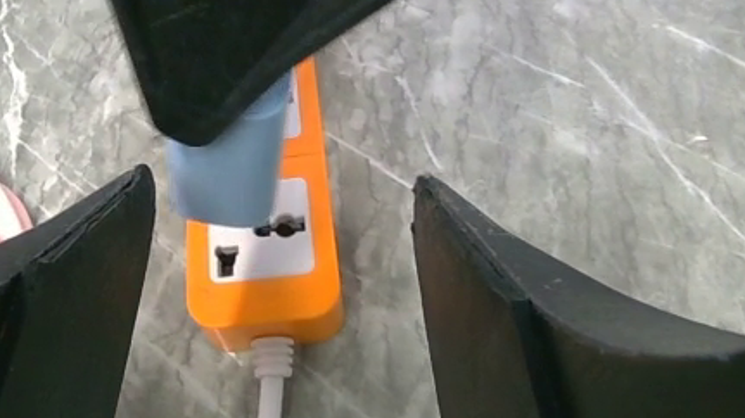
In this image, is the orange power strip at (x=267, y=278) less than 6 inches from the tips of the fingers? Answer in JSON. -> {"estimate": true}
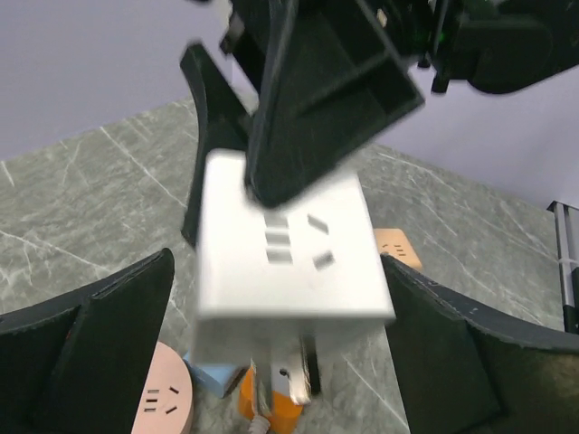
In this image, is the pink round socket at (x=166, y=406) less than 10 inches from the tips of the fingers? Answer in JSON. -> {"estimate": true}
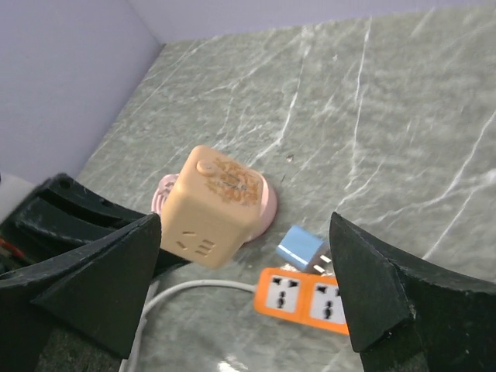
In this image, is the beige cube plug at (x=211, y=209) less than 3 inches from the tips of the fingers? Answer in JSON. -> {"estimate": true}
